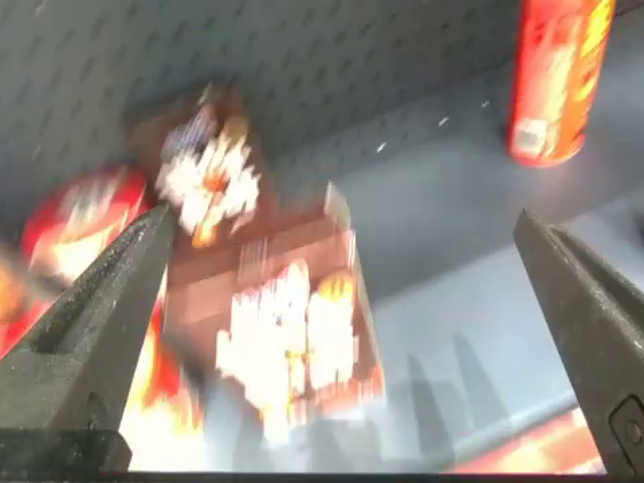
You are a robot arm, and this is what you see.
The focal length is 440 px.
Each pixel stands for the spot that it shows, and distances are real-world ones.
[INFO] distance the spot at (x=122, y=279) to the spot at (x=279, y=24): 12.4 in
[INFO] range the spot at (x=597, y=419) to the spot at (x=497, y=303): 9.9 in
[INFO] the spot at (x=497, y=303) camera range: 12.8 in
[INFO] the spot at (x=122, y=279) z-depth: 3.4 in
